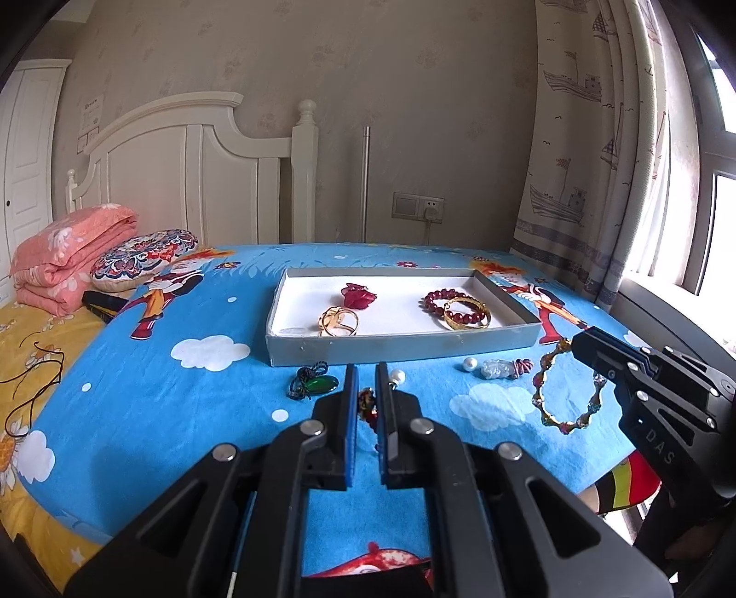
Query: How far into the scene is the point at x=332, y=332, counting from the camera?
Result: 0.295 m.
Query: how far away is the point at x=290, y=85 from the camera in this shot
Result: 0.740 m.
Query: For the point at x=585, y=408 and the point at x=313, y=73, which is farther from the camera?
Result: The point at x=313, y=73.
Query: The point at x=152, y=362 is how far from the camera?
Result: 0.221 m.
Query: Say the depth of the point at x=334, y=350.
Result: 0.242 m.
